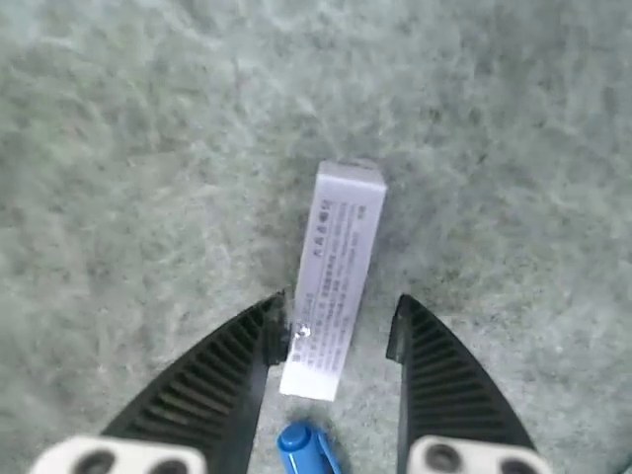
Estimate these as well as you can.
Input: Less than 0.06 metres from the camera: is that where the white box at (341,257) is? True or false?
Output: false
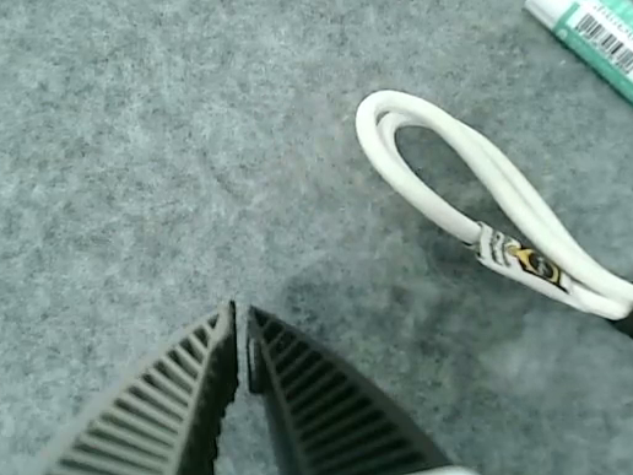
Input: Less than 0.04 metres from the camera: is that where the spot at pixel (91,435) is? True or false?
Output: false
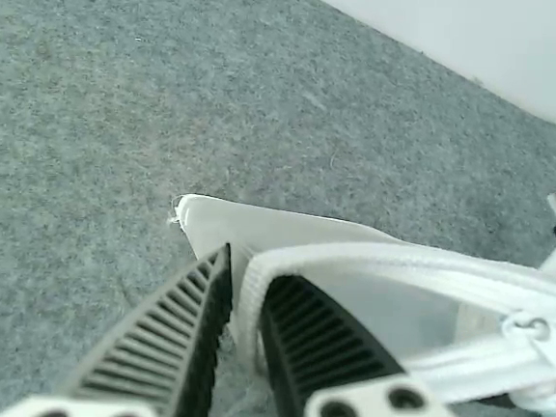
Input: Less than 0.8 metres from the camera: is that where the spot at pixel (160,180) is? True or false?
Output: true
